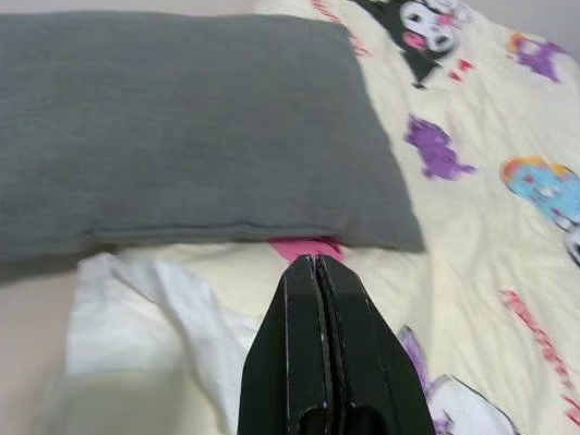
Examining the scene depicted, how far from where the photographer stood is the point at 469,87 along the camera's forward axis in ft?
2.374

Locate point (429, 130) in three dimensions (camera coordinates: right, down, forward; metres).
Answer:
(0.198, -0.125, 0.633)

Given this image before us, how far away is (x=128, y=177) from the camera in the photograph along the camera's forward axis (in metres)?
0.317

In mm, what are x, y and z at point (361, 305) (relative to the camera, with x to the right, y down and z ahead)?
(14, 17, 85)

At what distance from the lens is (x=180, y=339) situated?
32.7cm

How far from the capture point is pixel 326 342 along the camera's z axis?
78mm

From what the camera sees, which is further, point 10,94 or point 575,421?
point 575,421

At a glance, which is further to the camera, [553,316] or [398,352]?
[553,316]

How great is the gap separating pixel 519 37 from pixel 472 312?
618 millimetres

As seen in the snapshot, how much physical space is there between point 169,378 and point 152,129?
0.186 metres

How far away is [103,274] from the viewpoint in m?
0.344

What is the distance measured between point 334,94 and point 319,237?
14.1 cm

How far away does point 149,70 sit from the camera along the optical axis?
0.370 meters

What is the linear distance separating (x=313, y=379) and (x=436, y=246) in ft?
1.480

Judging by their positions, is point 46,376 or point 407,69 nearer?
point 46,376

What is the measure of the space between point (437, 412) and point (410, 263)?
0.136 meters

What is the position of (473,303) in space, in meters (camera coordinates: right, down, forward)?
(0.193, 0.090, 0.470)

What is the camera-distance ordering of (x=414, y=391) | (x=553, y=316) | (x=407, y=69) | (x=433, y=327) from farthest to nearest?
(x=407, y=69)
(x=553, y=316)
(x=433, y=327)
(x=414, y=391)

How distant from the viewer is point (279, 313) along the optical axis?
0.087 m

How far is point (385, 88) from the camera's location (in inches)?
25.84

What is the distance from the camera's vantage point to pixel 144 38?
397mm

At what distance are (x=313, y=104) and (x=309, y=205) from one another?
101mm

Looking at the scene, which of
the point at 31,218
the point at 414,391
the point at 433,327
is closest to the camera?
the point at 414,391
